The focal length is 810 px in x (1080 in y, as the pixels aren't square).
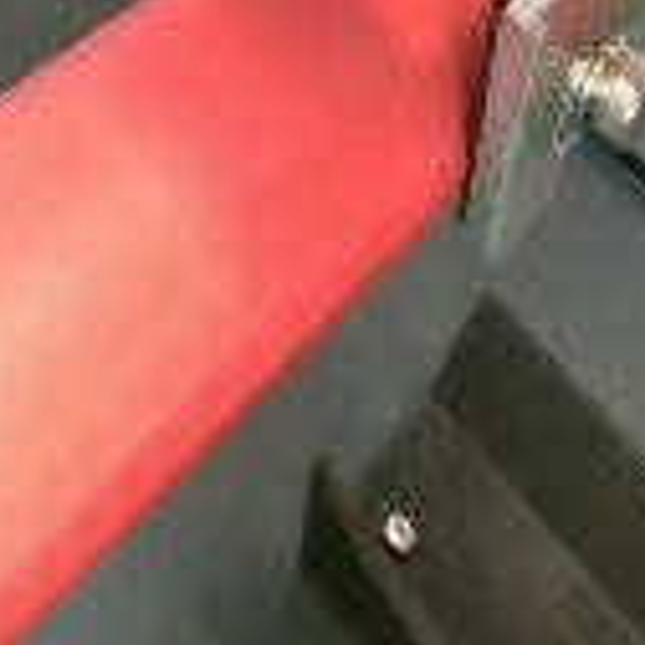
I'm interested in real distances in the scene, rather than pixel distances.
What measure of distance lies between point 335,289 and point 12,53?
0.298 meters

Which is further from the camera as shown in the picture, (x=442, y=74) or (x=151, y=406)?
(x=442, y=74)

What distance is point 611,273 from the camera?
377mm

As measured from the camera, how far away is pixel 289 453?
329 mm

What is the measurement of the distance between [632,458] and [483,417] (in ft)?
0.189

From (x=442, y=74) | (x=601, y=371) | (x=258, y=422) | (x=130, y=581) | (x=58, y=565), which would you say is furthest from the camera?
(x=601, y=371)

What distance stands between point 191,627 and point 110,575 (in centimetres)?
3.4

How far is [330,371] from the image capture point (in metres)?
0.345

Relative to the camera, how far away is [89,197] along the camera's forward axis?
0.111 metres

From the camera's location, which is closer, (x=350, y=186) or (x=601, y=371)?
(x=350, y=186)

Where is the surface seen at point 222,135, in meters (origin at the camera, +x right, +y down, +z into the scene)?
(-0.015, -0.021, 0.118)

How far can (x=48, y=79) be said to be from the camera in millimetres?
122

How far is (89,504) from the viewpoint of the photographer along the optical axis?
0.360ft

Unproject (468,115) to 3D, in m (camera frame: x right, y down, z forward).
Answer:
(0.025, -0.027, 0.138)

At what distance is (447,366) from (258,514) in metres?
0.089

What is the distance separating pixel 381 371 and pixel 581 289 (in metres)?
0.102

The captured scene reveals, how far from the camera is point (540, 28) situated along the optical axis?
112 millimetres

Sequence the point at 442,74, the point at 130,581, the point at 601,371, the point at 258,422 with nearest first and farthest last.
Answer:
the point at 442,74, the point at 130,581, the point at 258,422, the point at 601,371

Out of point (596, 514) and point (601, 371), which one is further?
point (601, 371)

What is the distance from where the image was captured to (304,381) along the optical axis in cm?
34.3

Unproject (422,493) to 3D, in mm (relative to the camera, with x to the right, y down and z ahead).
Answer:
(39, 50, 320)

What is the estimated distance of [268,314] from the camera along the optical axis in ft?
0.396

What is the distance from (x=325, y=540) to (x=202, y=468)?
0.237 ft
